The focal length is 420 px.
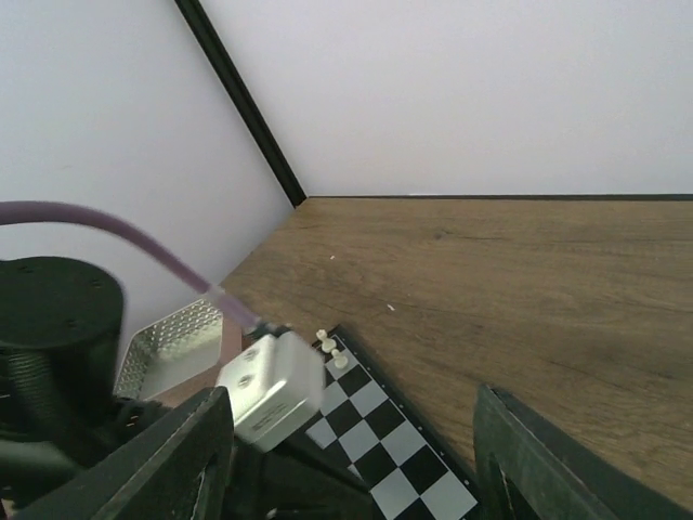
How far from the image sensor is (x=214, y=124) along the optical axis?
0.833m

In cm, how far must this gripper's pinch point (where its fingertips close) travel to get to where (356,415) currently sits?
35.1

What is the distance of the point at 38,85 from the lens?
621mm

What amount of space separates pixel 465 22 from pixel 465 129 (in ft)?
0.483

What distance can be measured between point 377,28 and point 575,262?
1.348 feet

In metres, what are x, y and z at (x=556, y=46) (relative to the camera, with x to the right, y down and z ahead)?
(0.244, -0.247, 0.482)

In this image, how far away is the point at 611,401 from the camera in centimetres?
34.9

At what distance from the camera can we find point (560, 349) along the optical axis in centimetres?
40.5

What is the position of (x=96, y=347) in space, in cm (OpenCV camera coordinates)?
(-9.9, 3.5, 16.8)

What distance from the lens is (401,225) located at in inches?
27.03

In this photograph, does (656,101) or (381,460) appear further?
(656,101)

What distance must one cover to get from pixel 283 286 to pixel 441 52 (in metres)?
0.418

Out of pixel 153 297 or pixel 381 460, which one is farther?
pixel 153 297

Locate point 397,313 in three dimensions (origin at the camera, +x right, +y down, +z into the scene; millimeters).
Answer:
(68, 68, 536)

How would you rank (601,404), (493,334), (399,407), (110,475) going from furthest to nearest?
(493,334) → (399,407) → (601,404) → (110,475)

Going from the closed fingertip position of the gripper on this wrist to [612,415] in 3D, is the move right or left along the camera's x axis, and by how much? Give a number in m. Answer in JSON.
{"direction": "right", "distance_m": 0.216}

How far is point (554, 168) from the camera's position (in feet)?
1.915

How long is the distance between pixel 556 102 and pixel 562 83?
0.025 metres

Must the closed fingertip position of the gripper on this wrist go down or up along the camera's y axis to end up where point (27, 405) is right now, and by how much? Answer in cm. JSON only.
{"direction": "down", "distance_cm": 2.3}

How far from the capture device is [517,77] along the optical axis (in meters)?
0.530

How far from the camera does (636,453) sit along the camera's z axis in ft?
1.030

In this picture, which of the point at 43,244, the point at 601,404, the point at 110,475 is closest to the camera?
the point at 110,475

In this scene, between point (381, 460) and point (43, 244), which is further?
point (43, 244)

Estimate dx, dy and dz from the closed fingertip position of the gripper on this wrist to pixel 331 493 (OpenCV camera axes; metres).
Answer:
(-0.008, 0.092, 0.132)

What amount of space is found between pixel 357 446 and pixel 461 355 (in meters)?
0.143

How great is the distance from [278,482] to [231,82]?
2.594ft

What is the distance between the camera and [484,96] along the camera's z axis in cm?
57.2
